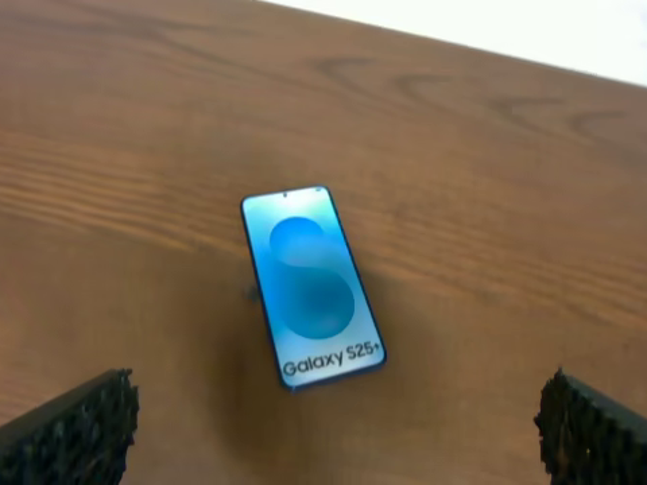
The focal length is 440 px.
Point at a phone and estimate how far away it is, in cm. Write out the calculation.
Location: (325, 332)
Opposite edges: (260, 295), (357, 271)
Size in the image = √((357 - 260)² + (295 - 271)²) = 100 px
Real size ≈ 7.4 cm
Depth = focal length · real size / size in the image = 440 · 7.4 / 100 = 32.6 cm
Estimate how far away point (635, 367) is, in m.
0.339
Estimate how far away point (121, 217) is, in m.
0.335
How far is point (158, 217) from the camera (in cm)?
34.0
